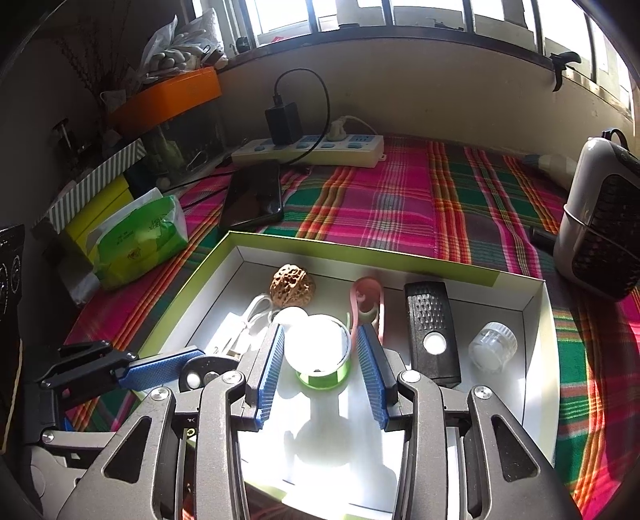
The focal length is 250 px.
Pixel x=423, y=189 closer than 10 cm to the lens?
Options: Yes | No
No
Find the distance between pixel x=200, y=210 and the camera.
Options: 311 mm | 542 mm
311 mm
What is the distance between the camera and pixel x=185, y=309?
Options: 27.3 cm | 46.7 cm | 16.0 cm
16.0 cm
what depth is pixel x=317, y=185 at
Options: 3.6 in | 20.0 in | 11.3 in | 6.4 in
11.3 in
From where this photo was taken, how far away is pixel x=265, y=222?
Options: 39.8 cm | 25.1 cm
25.1 cm
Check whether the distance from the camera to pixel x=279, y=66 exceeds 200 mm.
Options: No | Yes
Yes
